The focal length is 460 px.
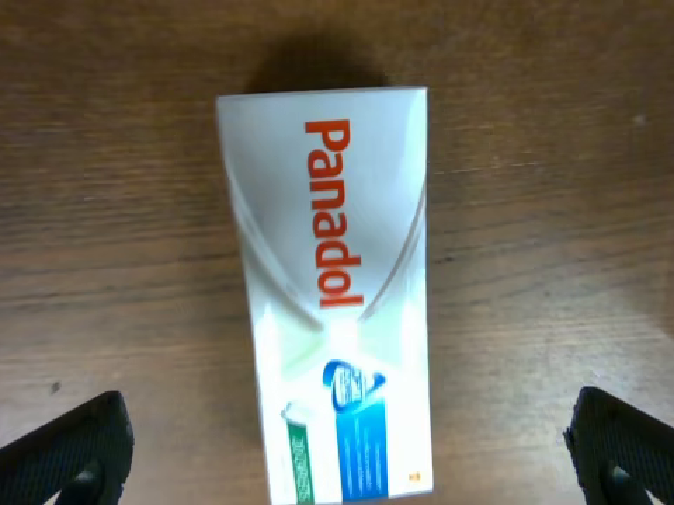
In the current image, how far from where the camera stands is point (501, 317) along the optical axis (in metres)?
0.158

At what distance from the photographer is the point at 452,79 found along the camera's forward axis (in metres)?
0.138

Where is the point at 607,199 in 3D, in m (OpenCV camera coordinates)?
(0.092, -0.018, 0.150)

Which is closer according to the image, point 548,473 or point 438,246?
point 438,246

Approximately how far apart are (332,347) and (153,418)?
0.077 m

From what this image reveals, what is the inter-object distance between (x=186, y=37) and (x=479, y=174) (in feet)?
0.317

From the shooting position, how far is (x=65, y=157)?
0.135 meters

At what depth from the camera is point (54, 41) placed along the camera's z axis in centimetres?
12.8

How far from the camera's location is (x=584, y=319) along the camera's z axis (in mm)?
161

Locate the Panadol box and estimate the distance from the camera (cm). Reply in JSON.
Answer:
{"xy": [332, 281], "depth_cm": 12.0}

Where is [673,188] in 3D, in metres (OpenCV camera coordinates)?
(0.116, -0.022, 0.151)

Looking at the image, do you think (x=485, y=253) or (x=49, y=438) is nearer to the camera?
(x=49, y=438)

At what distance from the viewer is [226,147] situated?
11.2 centimetres

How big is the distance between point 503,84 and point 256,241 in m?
0.090

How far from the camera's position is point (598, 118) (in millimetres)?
143

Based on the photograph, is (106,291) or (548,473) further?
(548,473)

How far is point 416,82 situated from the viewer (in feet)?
0.449

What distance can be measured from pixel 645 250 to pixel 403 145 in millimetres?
105
